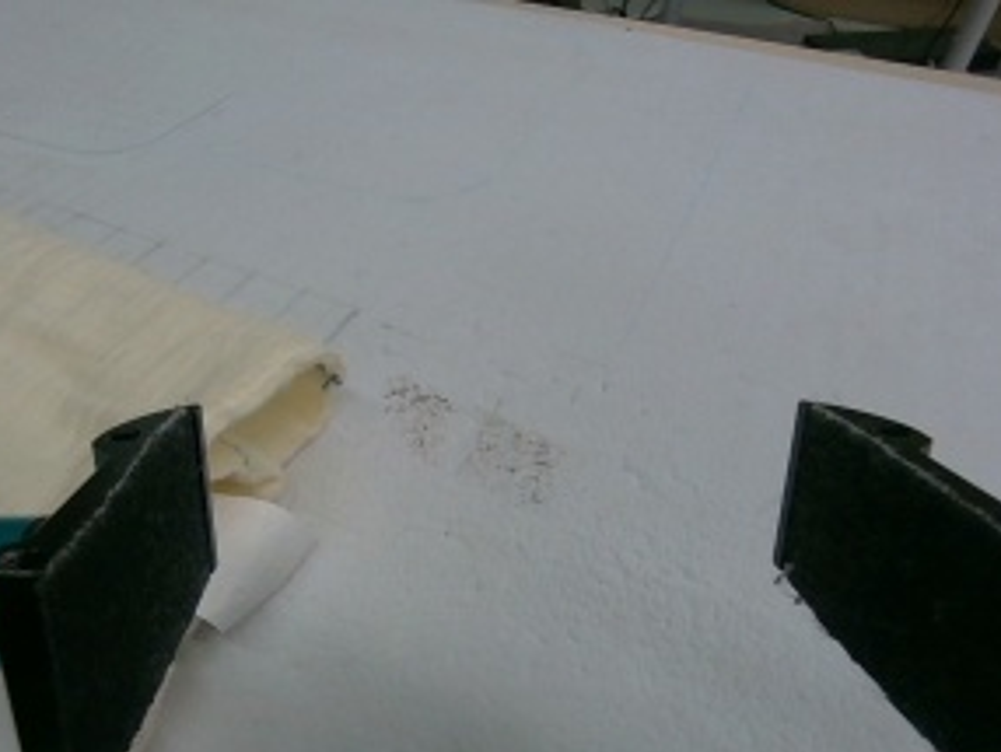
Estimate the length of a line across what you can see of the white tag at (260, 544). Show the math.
Real span ≈ 2.4 cm
Edges: (252, 611), (266, 503)
Span in pixels = √((266 - 252)² + (611 - 503)²) = 109 px
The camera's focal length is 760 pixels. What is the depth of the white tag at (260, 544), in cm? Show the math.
Depth = focal length × real span / span in pixels = 760 × 2.4 / 109 = 16.7 cm
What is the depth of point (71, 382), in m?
0.186
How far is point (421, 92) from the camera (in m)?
0.336
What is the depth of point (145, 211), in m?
0.271
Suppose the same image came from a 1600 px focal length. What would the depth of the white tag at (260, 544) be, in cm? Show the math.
Depth = focal length × real span / span in pixels = 1600 × 2.4 / 109 = 35.2 cm
